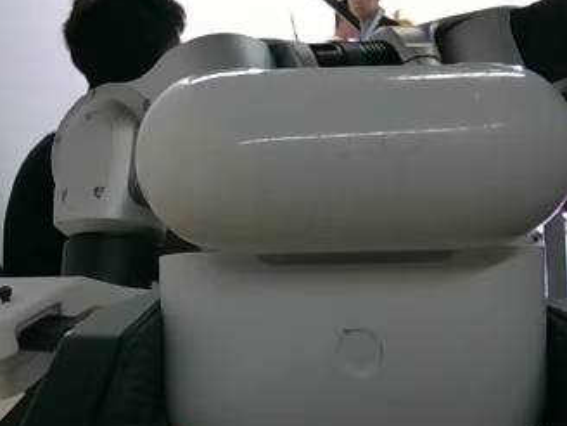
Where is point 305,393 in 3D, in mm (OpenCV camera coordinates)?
(3, 22, 82)

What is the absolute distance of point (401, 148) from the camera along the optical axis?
0.247 feet

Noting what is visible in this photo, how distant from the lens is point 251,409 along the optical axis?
8.3 cm

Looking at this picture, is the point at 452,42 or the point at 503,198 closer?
the point at 503,198

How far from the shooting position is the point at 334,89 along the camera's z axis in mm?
80

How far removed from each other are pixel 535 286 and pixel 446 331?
1.3 centimetres

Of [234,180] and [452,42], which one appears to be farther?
[452,42]

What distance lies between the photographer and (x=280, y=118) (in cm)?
7.8

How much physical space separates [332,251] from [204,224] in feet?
0.05

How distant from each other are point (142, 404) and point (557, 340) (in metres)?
0.05

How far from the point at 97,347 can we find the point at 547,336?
57 mm

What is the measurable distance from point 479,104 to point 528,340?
0.03m

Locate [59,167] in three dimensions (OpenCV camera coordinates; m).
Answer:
(-0.099, -0.020, 0.310)

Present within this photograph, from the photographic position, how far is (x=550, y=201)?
7.8 centimetres

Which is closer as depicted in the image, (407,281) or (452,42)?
(407,281)

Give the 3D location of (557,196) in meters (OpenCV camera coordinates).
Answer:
(0.032, -0.002, 0.078)

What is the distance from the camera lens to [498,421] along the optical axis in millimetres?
81

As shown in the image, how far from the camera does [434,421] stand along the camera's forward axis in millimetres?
81

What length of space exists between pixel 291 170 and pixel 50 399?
0.04 meters

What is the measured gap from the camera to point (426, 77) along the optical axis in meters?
0.08

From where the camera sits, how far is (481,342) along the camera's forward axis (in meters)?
0.08
